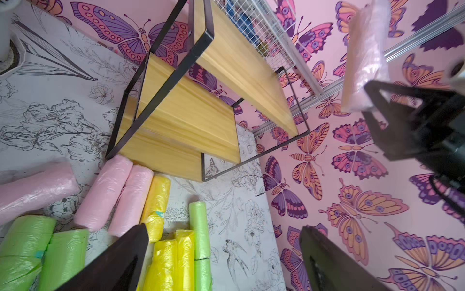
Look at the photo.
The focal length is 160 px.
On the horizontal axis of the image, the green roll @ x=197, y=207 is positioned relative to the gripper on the left.
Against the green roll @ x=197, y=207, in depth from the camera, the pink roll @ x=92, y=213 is closer.
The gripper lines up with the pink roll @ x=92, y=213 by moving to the left.
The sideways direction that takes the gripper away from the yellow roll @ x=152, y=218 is right.
